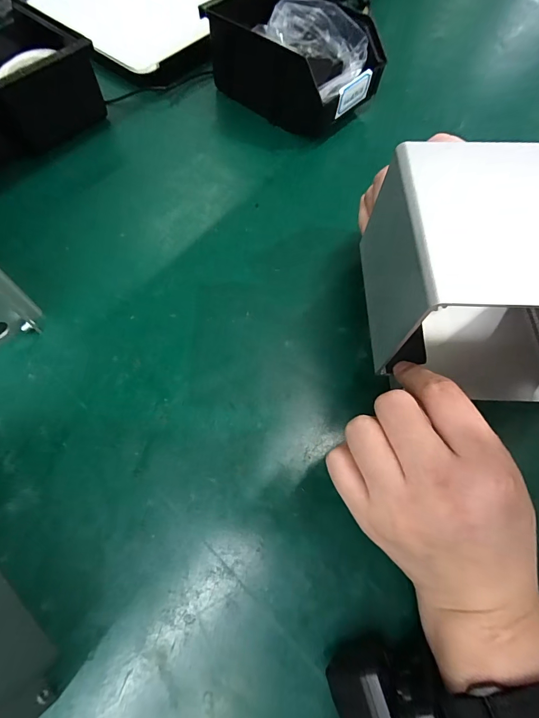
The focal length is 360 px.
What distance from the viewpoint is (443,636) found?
0.618 feet

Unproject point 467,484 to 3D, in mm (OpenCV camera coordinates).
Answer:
(82, 52, 159)

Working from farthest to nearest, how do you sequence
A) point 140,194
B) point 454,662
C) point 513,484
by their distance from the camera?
point 140,194 > point 454,662 > point 513,484

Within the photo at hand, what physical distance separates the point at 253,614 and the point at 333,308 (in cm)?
21.8

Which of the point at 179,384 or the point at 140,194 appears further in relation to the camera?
the point at 140,194

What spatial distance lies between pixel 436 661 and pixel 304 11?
0.532m

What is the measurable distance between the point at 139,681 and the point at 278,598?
0.283 ft

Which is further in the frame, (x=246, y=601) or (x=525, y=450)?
(x=525, y=450)

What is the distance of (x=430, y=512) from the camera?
0.163m

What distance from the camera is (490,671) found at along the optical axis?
0.558 feet

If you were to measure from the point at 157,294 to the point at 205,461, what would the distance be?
14.4 centimetres

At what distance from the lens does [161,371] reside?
27.3 cm

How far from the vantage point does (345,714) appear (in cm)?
18.0

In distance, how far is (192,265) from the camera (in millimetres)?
313

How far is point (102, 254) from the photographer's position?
314mm

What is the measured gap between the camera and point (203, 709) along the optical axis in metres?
0.200

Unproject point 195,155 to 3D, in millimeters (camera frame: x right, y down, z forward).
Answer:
(-80, -217, 367)

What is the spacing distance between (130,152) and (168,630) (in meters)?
0.416

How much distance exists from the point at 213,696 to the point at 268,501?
10.2cm

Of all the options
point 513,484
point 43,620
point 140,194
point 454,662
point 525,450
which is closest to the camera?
point 513,484

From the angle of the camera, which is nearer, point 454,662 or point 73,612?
point 454,662

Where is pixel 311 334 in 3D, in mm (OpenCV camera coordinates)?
(32, -21, 292)

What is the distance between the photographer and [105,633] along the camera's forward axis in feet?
0.695
